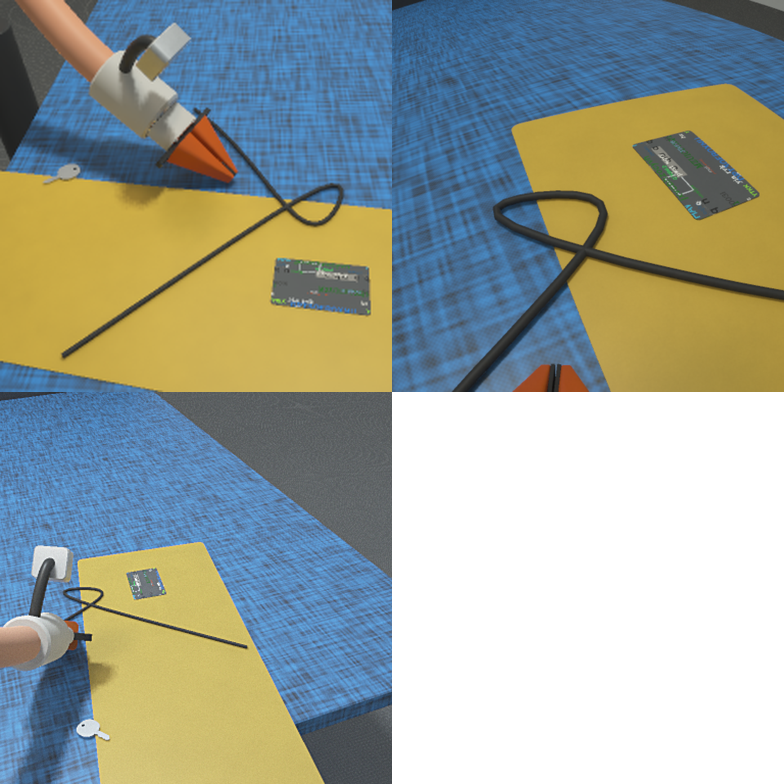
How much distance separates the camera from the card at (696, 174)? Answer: 23.1cm
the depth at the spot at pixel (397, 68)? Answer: 46.2cm
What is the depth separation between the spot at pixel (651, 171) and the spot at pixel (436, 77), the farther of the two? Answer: 17.3cm
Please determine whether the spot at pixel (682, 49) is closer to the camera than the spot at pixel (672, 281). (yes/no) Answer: No
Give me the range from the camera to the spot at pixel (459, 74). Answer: 40.5cm
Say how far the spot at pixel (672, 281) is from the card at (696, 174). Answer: 8.9cm
